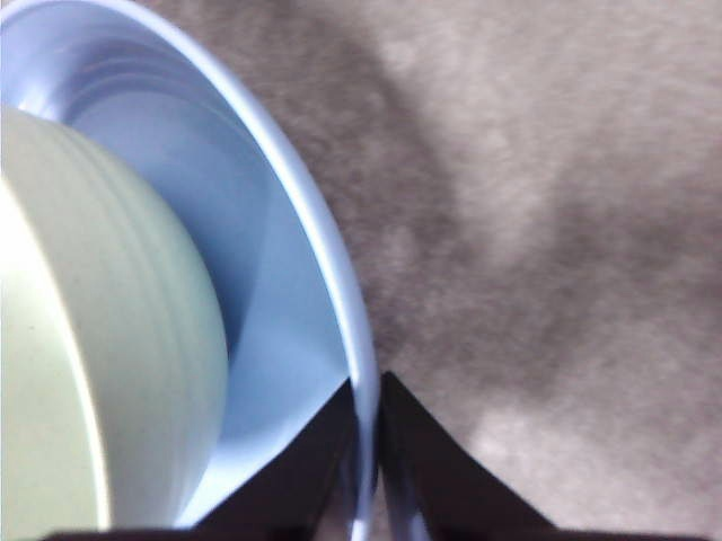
What's the depth to the plate seen at (x=282, y=224)? Tell me briefly.
About 13.0 cm from the camera.
how far is the plate seen at (x=282, y=224) from the bowl seen at (x=100, y=339) in real life
Tell me briefly.
Roughly 5.4 cm in a straight line.
Say the depth of pixel (x=262, y=51). Tell me briefly.
Roughly 12.4 cm from the viewpoint.
What depth does the camera see the bowl seen at (x=100, y=339) at? Tell me briefly.
Estimated at 8.8 cm.
Estimate the camera's range to pixel (x=87, y=264). Tell me briefly.
I'd estimate 9.1 cm.
